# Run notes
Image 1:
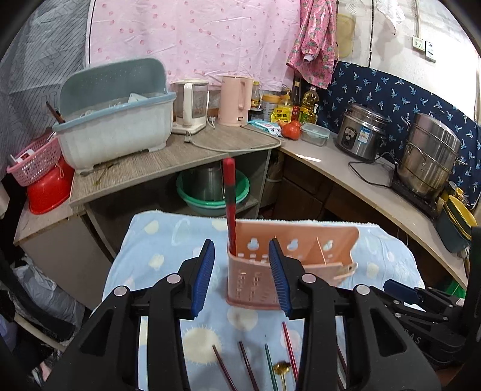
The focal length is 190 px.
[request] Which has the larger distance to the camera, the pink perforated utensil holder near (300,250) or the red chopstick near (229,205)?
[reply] The pink perforated utensil holder.
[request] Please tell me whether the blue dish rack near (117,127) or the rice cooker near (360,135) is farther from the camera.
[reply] The rice cooker.
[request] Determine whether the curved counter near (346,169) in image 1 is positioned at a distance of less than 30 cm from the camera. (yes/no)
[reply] No.
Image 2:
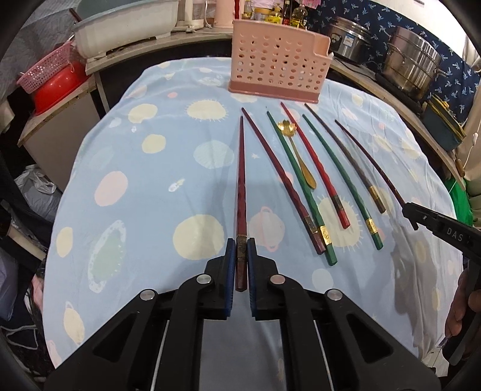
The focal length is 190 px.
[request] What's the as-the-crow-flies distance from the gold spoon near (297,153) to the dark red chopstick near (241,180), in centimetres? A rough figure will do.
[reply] 9 cm.
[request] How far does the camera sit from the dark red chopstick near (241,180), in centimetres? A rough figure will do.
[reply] 19 cm.
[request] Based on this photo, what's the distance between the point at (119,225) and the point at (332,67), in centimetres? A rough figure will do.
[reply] 82 cm.
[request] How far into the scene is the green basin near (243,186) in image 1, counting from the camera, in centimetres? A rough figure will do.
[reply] 88 cm.
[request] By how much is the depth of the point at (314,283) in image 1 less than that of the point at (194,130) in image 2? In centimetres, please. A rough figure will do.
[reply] 17 cm.
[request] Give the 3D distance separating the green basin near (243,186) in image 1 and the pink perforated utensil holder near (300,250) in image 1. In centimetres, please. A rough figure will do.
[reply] 64 cm.
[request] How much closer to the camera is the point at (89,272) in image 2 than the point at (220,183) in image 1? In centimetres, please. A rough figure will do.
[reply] 71 cm.
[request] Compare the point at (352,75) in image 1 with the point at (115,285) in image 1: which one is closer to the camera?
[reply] The point at (115,285) in image 1.
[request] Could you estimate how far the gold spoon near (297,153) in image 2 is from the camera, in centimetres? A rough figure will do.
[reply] 23 cm.
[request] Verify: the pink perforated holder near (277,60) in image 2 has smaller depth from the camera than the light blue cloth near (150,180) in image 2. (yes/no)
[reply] No.
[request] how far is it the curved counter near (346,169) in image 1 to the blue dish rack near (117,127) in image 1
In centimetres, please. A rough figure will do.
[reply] 84 cm.
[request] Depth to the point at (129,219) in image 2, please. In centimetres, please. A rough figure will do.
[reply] 16 cm.
